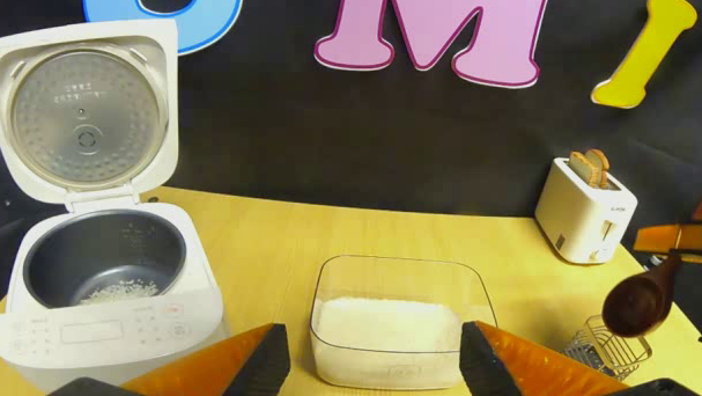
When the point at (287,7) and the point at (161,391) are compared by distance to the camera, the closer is the point at (161,391).
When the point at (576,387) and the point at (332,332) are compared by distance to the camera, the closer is the point at (576,387).
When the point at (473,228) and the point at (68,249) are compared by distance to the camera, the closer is the point at (68,249).
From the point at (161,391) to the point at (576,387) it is 5in.
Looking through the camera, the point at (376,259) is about 19in away.
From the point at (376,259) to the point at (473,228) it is 13in.
